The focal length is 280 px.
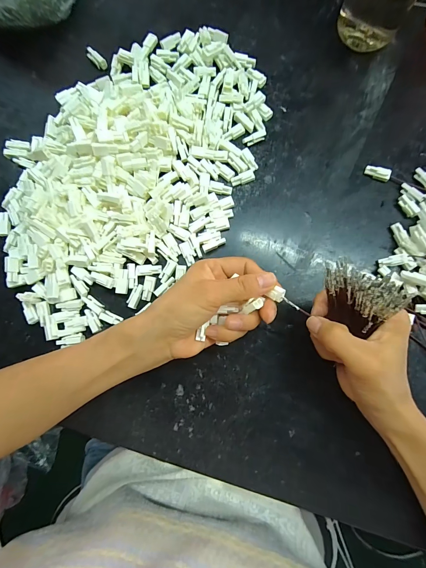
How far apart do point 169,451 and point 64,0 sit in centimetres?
51.0

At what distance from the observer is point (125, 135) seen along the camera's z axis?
0.288m

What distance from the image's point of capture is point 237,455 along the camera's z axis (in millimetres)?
270

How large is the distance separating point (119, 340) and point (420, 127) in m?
0.389

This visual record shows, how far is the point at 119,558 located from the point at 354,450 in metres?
0.219

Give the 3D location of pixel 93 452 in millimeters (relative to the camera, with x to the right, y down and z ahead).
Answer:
(-187, 264, 438)

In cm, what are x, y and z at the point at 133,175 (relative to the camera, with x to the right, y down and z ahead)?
(-8.4, -11.5, 29.7)

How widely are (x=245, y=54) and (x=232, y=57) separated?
0.017 m

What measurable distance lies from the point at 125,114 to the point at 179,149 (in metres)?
0.069

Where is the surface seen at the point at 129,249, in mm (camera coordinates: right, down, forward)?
(-82, -34, 274)

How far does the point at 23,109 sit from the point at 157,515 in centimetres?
44.1

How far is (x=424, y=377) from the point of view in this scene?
0.910ft

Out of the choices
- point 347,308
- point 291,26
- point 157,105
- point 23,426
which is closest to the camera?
point 347,308

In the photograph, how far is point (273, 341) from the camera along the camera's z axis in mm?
283

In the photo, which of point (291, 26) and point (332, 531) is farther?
point (332, 531)

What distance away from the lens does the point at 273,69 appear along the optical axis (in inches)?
12.74

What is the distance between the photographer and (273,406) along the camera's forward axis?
27.5cm

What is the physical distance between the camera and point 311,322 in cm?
22.6

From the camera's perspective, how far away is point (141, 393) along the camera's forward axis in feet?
0.913

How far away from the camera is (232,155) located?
300 millimetres

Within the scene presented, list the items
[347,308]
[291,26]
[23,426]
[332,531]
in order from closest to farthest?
[347,308], [23,426], [291,26], [332,531]

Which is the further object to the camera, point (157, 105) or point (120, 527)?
point (157, 105)
